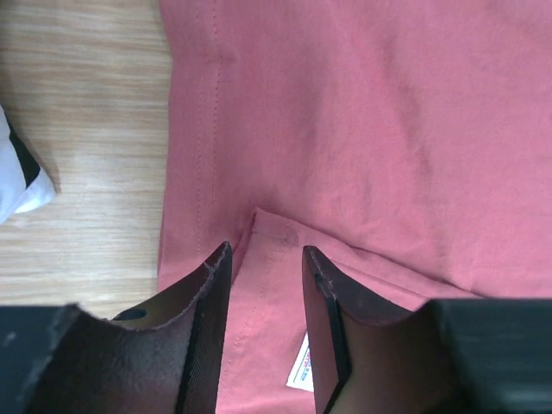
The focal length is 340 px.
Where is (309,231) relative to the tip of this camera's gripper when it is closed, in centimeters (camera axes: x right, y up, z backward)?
(2.0, 0.7, -2.2)

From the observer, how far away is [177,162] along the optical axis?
0.150 metres

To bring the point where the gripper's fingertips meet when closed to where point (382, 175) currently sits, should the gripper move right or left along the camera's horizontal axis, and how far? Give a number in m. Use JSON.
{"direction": "right", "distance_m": 0.056}

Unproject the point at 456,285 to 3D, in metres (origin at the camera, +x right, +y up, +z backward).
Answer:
(0.109, -0.046, -0.204)

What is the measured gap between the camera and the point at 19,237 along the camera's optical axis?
150 millimetres

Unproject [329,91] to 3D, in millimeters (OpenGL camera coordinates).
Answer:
(24, 52, -151)

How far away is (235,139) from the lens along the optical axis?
151 millimetres

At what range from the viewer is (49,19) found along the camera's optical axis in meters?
0.124

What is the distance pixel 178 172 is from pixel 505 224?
0.183 meters

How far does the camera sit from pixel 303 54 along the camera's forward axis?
0.144 metres

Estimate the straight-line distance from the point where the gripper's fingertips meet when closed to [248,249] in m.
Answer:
0.022

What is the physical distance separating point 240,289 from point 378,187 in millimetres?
88

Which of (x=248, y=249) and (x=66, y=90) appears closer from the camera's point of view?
(x=66, y=90)

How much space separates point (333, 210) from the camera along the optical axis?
0.172 m

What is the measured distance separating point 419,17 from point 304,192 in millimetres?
91

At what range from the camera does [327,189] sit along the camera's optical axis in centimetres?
16.7

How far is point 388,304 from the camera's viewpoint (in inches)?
3.20

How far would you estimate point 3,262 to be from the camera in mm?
153

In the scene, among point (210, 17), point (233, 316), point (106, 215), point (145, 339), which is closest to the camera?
point (145, 339)

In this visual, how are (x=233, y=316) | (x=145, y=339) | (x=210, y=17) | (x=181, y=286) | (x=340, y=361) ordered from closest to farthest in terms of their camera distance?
(x=145, y=339) → (x=340, y=361) → (x=181, y=286) → (x=210, y=17) → (x=233, y=316)

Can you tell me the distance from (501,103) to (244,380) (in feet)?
0.676

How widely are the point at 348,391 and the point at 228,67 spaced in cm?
12.5

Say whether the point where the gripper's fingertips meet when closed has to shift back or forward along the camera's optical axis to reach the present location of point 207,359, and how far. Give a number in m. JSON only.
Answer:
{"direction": "back", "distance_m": 0.062}

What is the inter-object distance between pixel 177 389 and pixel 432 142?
0.516 ft

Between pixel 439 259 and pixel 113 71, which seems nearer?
pixel 113 71

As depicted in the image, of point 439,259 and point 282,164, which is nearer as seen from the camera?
point 282,164

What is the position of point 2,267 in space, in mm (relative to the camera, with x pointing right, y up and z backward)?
(-126, -27, -153)
